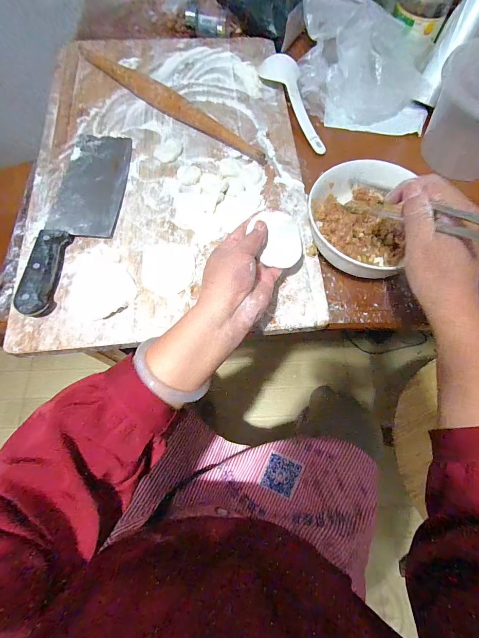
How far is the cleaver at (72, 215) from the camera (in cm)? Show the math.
Edge pixels: (115, 137), (41, 316)
Real span across the line of sight ≈ 26.5 cm
Span in the image = √((115 − 41)² + (316 − 137)²) = 194 px
Focal length ≈ 290 px
Depth = focal length × real span ÷ span in the image = 290 × 26.5 ÷ 194 = 39.6 cm
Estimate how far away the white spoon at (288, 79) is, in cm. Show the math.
Edge pixels: (261, 64), (325, 152)
Real span across the line of sight ≈ 19.0 cm
Span in the image = √((325 − 261)² + (152 − 64)²) = 109 px
Depth = focal length × real span ÷ span in the image = 290 × 19.0 ÷ 109 = 50.6 cm
